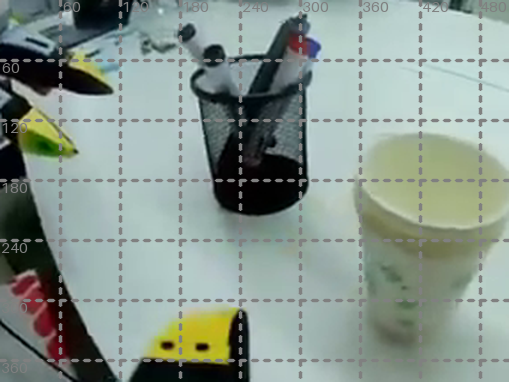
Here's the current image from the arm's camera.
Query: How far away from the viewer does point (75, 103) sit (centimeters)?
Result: Approx. 51.8 centimeters.
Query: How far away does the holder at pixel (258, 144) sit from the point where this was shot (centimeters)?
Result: Approx. 25.5 centimeters.
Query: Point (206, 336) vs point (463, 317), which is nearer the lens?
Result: Point (206, 336).
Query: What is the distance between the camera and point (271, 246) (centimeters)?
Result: Approx. 26.3 centimeters.
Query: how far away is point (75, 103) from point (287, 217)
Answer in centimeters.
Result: Approx. 41.1 centimeters.
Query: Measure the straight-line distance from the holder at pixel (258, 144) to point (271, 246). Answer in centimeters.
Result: Approx. 7.1 centimeters.
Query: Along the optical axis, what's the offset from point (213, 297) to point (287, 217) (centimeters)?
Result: Approx. 5.2 centimeters.
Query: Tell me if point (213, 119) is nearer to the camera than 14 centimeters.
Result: No.
